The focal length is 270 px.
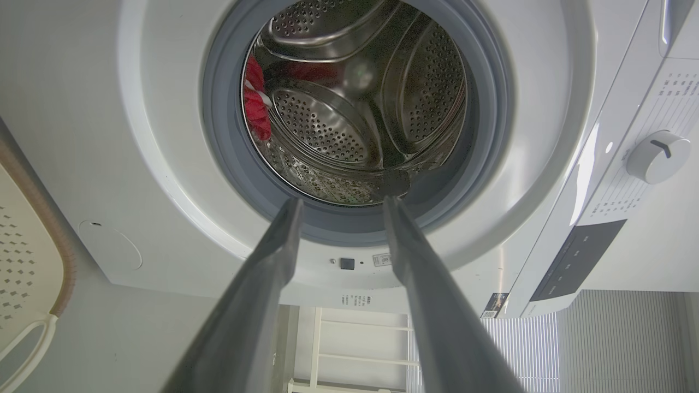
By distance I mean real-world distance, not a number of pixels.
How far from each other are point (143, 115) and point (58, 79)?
0.316 ft

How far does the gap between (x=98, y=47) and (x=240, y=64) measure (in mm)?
142

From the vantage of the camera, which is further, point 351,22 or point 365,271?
point 351,22

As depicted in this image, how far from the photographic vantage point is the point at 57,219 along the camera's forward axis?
42.1 centimetres

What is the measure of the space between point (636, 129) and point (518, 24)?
173 millimetres

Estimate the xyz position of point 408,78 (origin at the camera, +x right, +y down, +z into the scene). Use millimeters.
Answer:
(142, -263, 629)

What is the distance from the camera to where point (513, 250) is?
361 millimetres

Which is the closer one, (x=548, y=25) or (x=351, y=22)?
(x=548, y=25)

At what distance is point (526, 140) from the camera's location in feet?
0.973

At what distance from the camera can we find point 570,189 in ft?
1.007

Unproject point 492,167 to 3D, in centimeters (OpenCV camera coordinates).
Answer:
(17.2, -2.7, 31.9)

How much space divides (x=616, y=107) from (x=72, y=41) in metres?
0.563

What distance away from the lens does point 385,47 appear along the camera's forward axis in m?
0.594

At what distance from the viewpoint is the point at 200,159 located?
0.350 m

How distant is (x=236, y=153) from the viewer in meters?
0.345

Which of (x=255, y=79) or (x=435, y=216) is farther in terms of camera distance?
(x=255, y=79)

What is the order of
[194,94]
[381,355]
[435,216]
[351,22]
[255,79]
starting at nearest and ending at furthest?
1. [194,94]
2. [435,216]
3. [255,79]
4. [351,22]
5. [381,355]

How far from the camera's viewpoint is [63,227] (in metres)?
0.430

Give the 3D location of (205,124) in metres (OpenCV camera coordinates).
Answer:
(-0.171, -0.080, 0.323)

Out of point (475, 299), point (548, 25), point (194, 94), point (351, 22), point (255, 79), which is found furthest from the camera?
point (351, 22)

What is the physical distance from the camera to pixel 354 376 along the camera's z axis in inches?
92.54

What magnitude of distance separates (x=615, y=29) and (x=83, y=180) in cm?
63.9

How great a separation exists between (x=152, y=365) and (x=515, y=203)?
2.814ft
